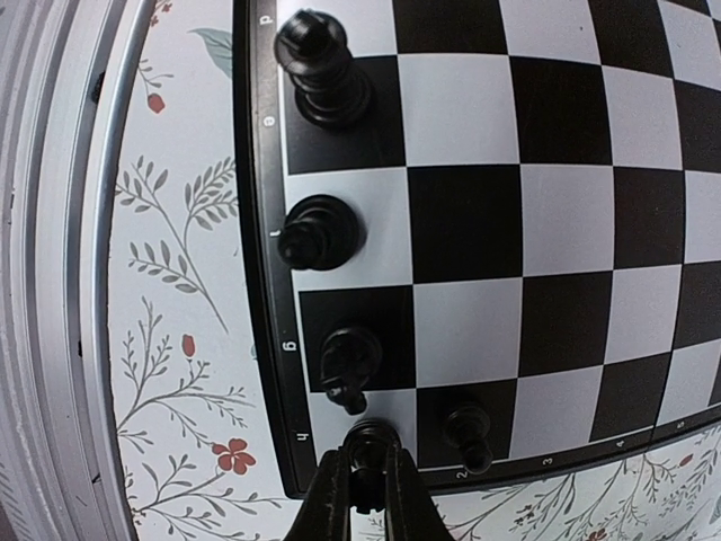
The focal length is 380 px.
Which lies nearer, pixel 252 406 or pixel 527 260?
pixel 527 260

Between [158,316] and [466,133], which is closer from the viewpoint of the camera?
[466,133]

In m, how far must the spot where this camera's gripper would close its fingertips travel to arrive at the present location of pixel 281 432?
0.034

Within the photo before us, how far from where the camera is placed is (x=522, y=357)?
0.348ft

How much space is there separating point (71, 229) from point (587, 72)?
0.625 feet

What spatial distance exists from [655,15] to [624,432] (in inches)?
5.89

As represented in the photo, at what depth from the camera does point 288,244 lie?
0.070 meters

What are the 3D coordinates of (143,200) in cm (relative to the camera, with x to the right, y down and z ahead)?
(-7.7, -2.4, 11.9)

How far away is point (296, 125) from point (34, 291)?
0.140 m

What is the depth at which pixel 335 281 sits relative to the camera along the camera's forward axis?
104 millimetres

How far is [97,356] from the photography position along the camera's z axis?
5.13 inches

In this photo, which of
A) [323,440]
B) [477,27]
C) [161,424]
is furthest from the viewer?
[161,424]

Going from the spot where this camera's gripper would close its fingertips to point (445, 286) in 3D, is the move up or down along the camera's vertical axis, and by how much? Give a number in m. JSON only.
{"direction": "up", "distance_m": 0.047}

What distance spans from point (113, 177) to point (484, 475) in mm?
170

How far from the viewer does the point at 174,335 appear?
4.99 inches

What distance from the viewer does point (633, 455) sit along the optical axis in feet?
0.372

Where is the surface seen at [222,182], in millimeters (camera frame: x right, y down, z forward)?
(-45, -28, 117)

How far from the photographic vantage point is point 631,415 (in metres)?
0.109

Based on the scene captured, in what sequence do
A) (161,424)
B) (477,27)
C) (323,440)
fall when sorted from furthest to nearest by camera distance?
(161,424) > (323,440) > (477,27)

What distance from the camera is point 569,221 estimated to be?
0.323ft

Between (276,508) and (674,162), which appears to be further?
(276,508)

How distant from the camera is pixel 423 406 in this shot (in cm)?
11.0

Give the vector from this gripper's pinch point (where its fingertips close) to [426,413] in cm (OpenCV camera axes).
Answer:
(1.8, -0.8, 1.7)

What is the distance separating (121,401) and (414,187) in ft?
0.469

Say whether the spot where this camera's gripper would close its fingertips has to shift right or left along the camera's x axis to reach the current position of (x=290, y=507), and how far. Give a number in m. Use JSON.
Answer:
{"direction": "left", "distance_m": 0.032}

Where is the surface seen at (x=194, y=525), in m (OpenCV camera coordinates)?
(-0.081, 0.124, 0.144)

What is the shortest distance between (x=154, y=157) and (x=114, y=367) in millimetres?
85
